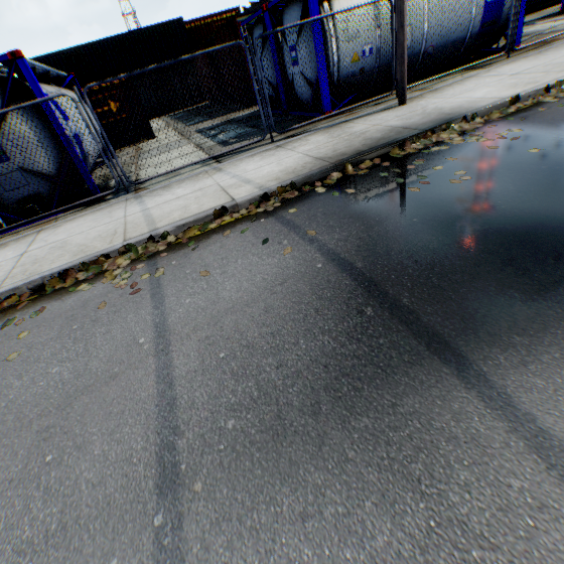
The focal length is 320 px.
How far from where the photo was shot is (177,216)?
17.5 feet

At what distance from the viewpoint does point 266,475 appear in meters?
1.85

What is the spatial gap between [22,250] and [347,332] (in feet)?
20.8

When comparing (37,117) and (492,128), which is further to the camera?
(37,117)

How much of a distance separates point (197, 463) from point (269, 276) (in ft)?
6.60

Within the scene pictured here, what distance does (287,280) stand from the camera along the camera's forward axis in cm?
342

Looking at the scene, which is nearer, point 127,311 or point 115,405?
point 115,405

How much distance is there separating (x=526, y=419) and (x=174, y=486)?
2.04 meters

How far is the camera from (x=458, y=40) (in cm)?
983

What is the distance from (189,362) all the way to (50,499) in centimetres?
124

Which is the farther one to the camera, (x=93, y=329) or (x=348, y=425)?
(x=93, y=329)

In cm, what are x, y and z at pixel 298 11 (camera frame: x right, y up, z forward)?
(42, 716, 864)

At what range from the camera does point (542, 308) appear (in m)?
2.40

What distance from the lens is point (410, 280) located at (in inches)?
117

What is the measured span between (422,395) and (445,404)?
0.13m

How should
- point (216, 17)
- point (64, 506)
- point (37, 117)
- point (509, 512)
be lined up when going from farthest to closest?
point (216, 17), point (37, 117), point (64, 506), point (509, 512)

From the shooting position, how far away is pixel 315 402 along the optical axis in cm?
217

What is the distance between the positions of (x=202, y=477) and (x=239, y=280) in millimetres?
2096

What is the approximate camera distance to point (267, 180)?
18.8 ft

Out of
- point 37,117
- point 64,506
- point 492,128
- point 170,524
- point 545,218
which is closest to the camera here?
point 170,524

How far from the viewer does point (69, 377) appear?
115 inches

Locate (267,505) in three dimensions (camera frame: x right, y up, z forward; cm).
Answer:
(-8, -121, 173)

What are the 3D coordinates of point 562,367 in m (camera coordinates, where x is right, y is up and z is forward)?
(1.69, -0.51, 2.01)
